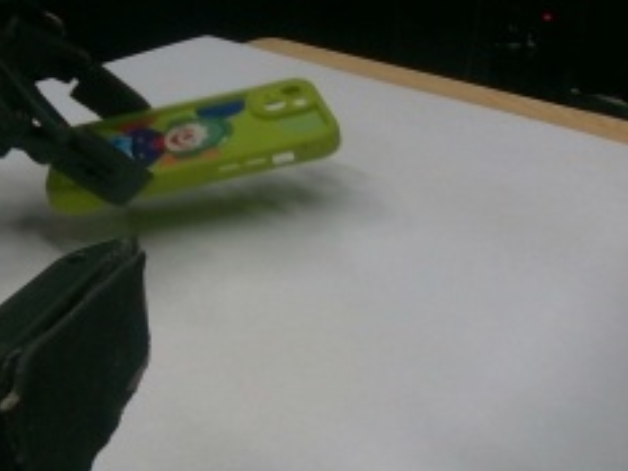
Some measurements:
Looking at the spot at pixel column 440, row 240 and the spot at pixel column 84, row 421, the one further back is the spot at pixel column 440, row 240.
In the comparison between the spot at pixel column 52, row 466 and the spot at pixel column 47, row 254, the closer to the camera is the spot at pixel column 52, row 466.
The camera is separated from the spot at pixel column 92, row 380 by 7.6cm.
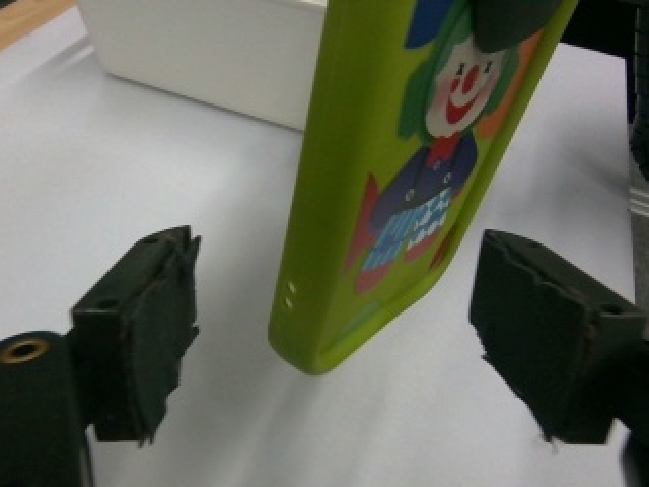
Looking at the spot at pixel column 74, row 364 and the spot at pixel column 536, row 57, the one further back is the spot at pixel column 536, row 57.
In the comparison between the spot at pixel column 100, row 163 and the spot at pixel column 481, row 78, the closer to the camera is the spot at pixel column 481, row 78.
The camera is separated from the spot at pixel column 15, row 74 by 33.9cm.
